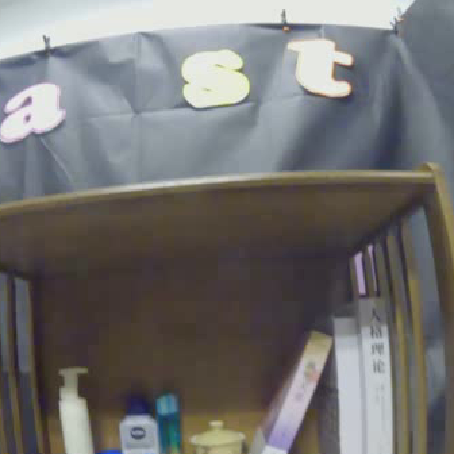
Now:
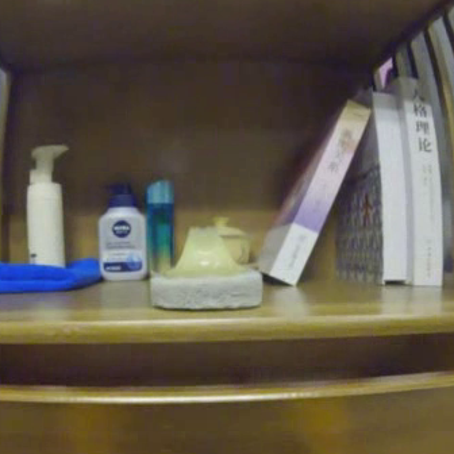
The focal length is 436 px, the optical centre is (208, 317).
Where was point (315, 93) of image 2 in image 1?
[297, 285]
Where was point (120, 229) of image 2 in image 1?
[137, 433]
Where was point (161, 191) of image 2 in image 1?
[168, 403]
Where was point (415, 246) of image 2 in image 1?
[368, 452]
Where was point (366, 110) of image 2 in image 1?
[329, 339]
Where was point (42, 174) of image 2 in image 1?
[70, 392]
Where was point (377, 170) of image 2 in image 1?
[337, 392]
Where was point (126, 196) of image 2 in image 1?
[140, 406]
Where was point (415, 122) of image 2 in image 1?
[371, 345]
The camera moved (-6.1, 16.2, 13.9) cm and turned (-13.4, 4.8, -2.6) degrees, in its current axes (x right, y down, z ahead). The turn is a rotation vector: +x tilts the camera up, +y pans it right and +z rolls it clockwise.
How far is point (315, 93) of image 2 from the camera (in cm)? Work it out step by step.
Match in image 1: (297, 285)
Lens distortion: too large to triangulate
Depth ≈ 52.6 cm
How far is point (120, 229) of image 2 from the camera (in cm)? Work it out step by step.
Match in image 1: (137, 433)
Lens distortion: too large to triangulate
Depth ≈ 52.0 cm
